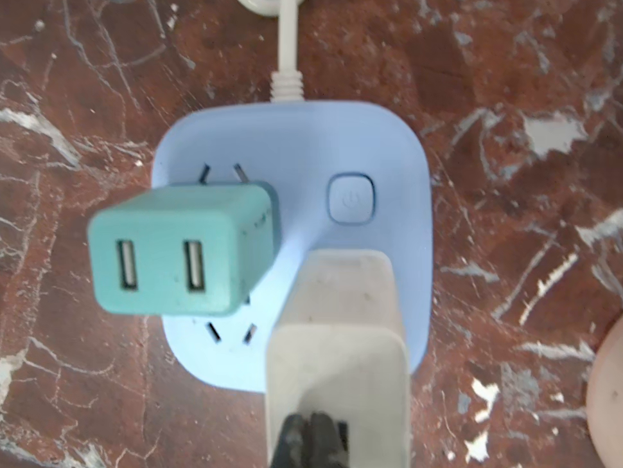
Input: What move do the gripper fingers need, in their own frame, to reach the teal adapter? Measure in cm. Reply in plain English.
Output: The gripper-frame move from the fingertips to the teal adapter is 2.8 cm to the left, 2.8 cm up and 2.7 cm forward.
